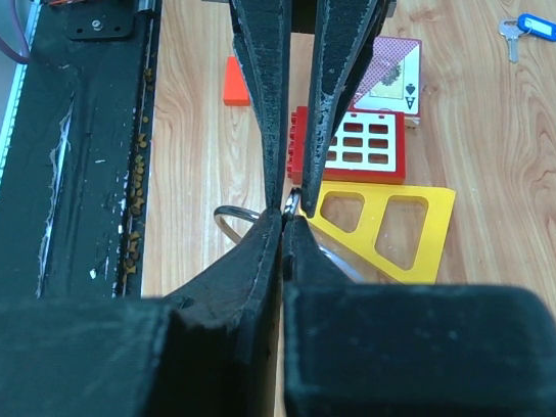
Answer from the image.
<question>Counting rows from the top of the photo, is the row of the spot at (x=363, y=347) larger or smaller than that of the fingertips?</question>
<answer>larger</answer>
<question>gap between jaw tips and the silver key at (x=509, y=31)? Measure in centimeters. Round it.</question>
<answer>42</answer>
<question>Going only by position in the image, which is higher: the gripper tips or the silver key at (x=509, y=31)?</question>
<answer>the silver key at (x=509, y=31)</answer>
